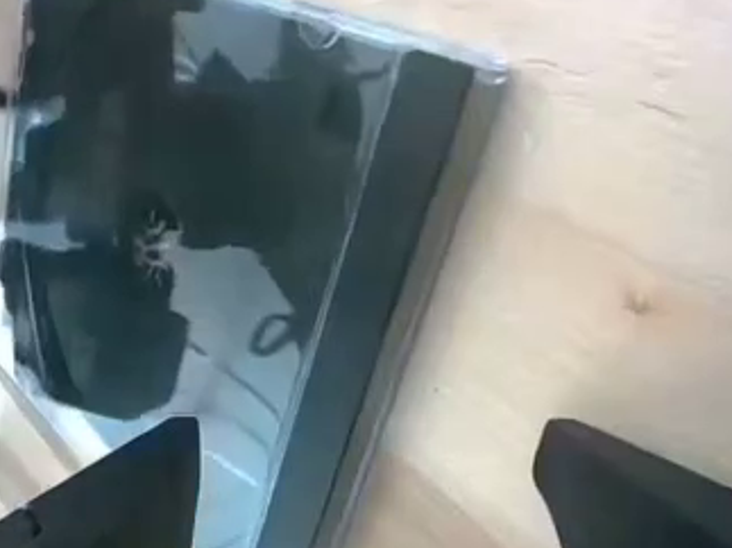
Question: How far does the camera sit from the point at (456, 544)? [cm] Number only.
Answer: 12

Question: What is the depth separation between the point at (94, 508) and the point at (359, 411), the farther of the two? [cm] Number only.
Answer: 5

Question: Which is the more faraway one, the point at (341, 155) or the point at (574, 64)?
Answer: point at (341, 155)

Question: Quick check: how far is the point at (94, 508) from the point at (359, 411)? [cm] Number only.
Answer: 6

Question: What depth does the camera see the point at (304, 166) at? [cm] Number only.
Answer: 13

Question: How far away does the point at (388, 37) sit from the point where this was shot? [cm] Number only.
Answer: 12

